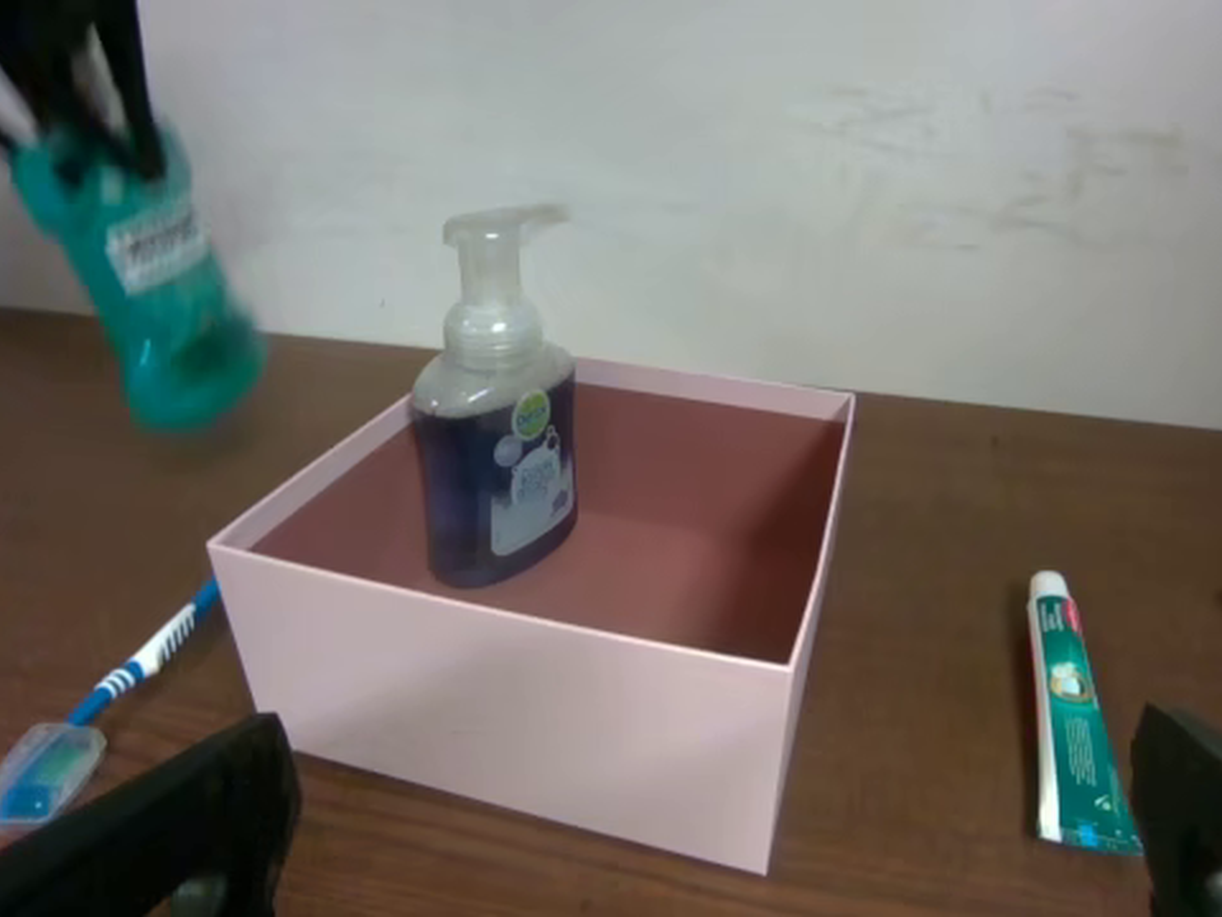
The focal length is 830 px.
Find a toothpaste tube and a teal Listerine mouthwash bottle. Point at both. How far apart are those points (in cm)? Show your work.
Toothpaste tube: pixel (1088, 818), depth: about 28.4 cm
Teal Listerine mouthwash bottle: pixel (120, 217), depth: about 36.0 cm
Gap across the image: about 45.2 cm
Depth gap = 36.0 - 28.4 = 7.6 cm
Straight-line distance = sqrt(gap across the image^2 + depth gap^2) = sqrt(45.2^2 + 7.6^2) = 45.8 cm
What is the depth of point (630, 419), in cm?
41.9
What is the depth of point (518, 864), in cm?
27.2
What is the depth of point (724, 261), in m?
0.598
